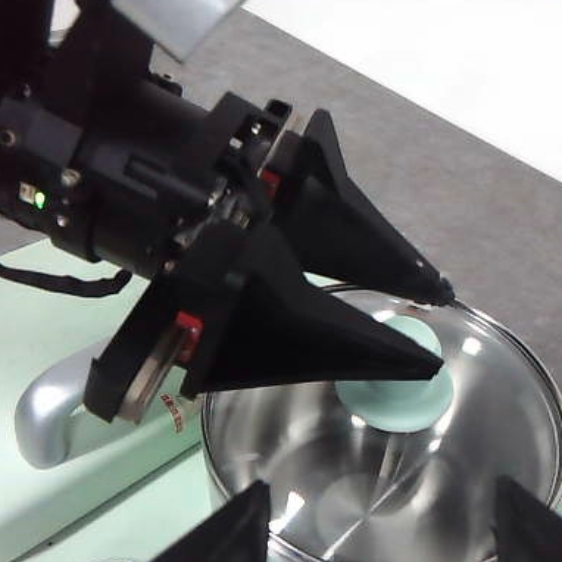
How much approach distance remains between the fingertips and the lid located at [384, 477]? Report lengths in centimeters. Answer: 19.5cm
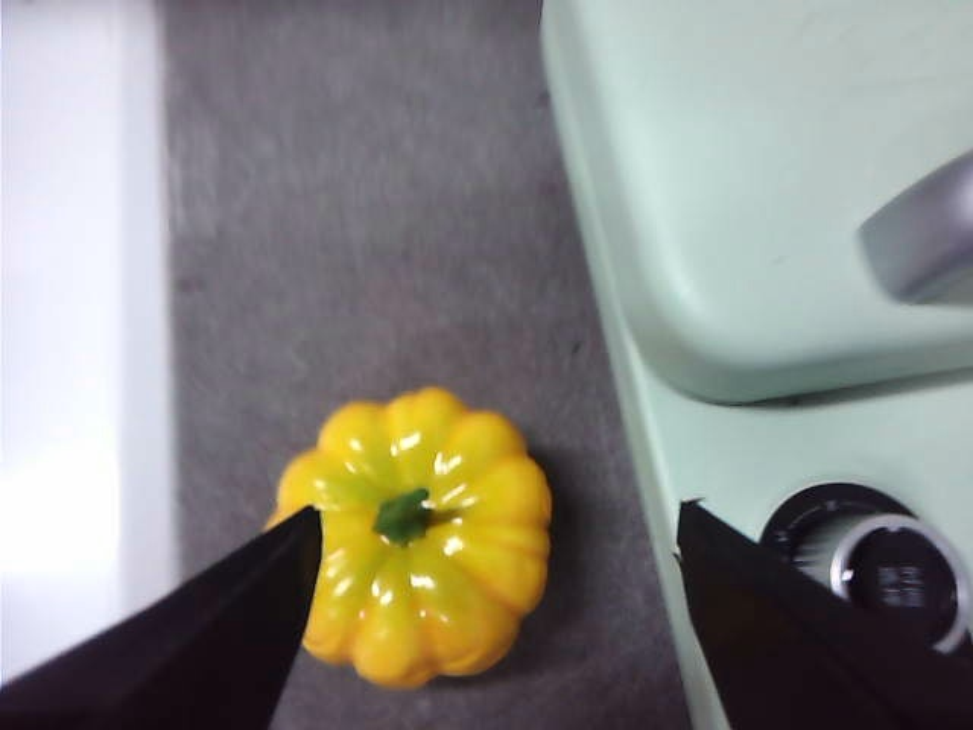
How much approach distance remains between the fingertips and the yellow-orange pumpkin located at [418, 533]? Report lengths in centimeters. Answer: 4.7cm
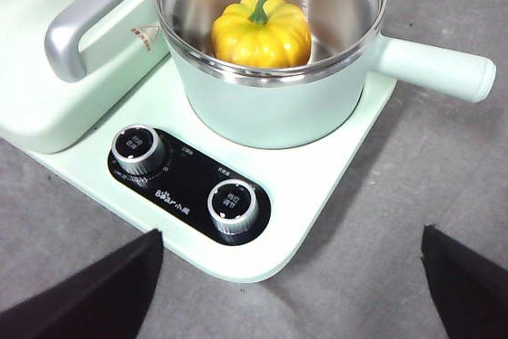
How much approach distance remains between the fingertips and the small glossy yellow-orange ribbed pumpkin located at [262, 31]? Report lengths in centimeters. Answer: 21.9cm
